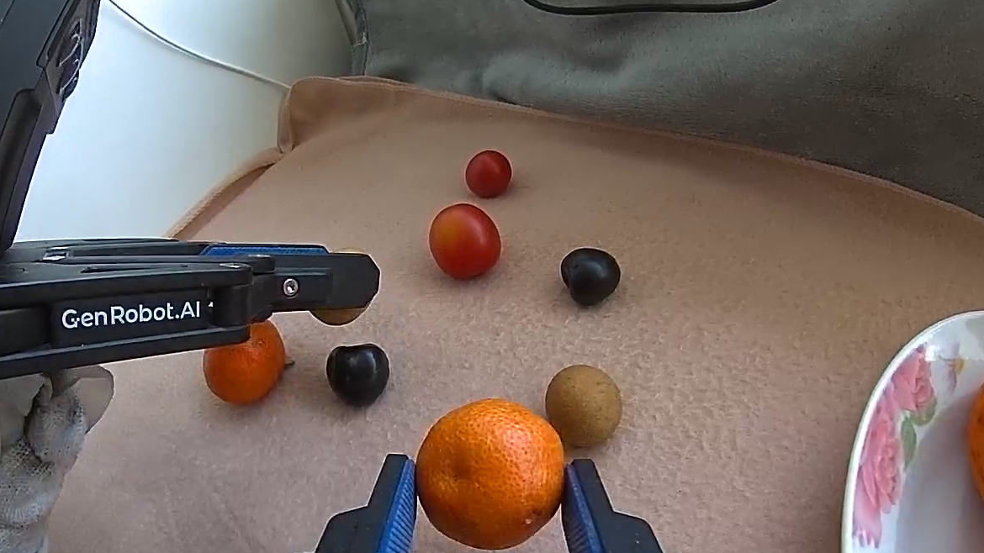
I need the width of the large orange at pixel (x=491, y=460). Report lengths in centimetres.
About 3.4 cm
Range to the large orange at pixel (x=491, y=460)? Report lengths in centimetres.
About 11.0 cm
